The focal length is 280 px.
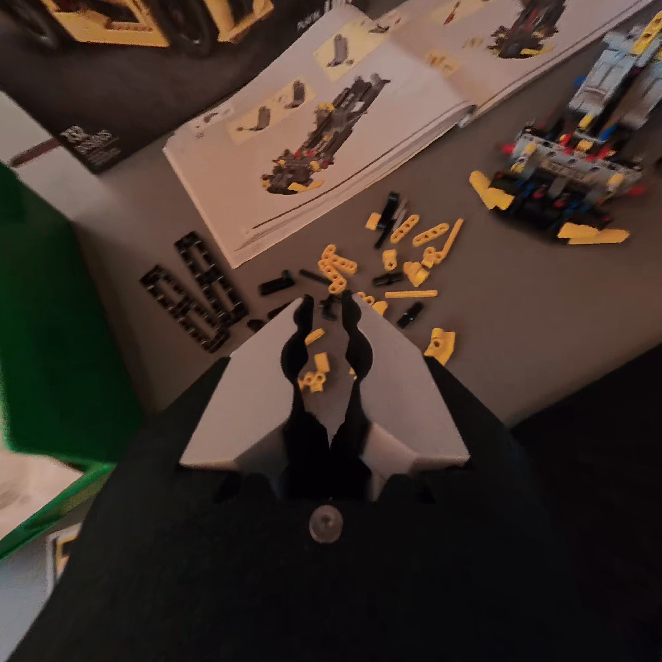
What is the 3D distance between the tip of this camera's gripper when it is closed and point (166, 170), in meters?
0.284

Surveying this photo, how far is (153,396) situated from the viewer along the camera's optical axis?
22.7 centimetres

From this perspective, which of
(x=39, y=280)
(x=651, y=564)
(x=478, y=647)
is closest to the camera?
(x=478, y=647)

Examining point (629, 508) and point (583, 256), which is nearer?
point (629, 508)

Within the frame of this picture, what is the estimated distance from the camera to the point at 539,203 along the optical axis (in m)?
0.210

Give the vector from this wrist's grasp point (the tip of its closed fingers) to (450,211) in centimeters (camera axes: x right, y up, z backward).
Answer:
(10.5, 9.1, -9.1)

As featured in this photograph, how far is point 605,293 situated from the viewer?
20.6 centimetres

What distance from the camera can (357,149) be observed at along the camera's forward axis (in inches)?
10.59

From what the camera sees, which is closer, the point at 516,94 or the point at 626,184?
the point at 626,184

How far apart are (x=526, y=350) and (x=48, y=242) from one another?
1.286ft

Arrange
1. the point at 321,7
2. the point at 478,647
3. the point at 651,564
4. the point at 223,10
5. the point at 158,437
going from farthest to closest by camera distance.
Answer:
the point at 321,7 → the point at 223,10 → the point at 651,564 → the point at 158,437 → the point at 478,647

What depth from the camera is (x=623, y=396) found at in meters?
0.168

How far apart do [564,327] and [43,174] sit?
55.3 cm

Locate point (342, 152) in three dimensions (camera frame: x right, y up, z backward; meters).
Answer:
(0.012, 0.174, -0.272)

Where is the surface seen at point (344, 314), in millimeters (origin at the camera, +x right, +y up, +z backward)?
(7, 8, -133)

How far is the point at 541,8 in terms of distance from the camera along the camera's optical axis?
299mm

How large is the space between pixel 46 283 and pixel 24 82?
187 mm

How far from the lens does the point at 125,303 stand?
0.257 m

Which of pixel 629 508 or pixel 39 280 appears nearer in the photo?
pixel 629 508

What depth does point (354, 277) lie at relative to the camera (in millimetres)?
236

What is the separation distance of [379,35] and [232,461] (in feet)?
1.330

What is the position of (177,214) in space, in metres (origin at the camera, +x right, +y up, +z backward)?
(-0.156, 0.118, -0.282)

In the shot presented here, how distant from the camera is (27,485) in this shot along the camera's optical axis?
15.3 cm

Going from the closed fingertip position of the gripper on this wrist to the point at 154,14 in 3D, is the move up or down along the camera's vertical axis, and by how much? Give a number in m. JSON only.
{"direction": "up", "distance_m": 0.267}

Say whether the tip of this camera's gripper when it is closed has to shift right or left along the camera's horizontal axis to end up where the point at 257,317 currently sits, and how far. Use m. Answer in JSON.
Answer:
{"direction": "left", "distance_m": 0.063}

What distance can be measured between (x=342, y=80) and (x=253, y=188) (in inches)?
5.85

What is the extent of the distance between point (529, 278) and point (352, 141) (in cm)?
20.5
